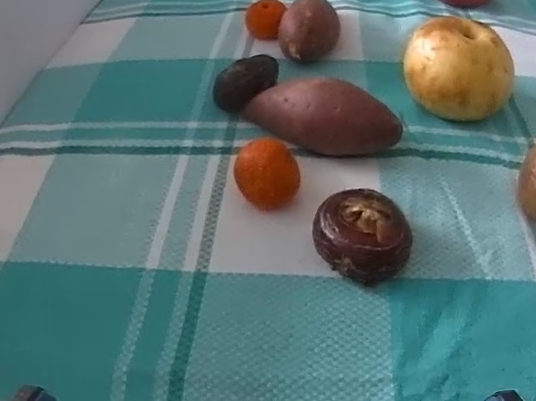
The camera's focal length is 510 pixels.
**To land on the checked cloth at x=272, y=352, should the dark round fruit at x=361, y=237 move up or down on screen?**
down

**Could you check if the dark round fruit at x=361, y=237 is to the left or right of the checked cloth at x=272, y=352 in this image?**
right

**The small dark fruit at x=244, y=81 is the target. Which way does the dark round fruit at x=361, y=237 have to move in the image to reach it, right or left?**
left

